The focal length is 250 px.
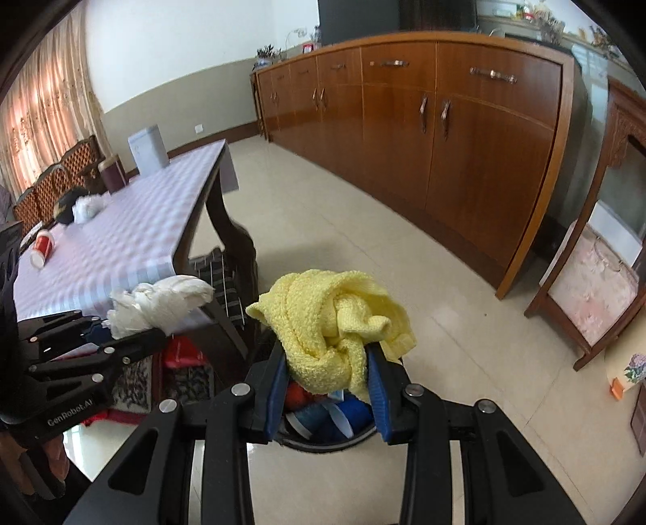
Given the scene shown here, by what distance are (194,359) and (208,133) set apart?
264.2 cm

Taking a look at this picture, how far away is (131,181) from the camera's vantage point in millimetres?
495

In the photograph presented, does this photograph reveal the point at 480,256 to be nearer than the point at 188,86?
Yes

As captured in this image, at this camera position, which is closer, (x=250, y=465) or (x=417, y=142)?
(x=250, y=465)

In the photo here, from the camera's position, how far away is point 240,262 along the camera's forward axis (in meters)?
0.746

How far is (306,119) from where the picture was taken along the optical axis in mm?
1311

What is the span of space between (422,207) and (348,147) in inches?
20.07

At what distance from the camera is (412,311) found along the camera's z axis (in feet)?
2.238

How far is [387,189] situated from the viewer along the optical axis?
0.999m

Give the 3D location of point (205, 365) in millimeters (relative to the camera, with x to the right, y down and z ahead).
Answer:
(-277, 201, 499)

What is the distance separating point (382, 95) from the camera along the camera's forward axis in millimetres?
726

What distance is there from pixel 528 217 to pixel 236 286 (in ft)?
2.746

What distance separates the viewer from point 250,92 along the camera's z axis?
2060 mm

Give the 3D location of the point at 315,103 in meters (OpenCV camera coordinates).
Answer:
(-0.059, -0.967, 1.131)

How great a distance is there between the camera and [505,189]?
1.677 ft

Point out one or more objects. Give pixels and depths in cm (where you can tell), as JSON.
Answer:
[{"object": "tissue", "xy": [162, 299], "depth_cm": 14.2}, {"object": "white box", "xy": [147, 148], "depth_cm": 43.6}, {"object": "red can", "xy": [42, 248]}, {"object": "bunched yellow cloth", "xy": [331, 323], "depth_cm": 10.5}, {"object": "bin", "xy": [323, 444], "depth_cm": 26.2}]

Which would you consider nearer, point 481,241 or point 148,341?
point 148,341

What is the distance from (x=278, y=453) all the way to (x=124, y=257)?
48.7cm
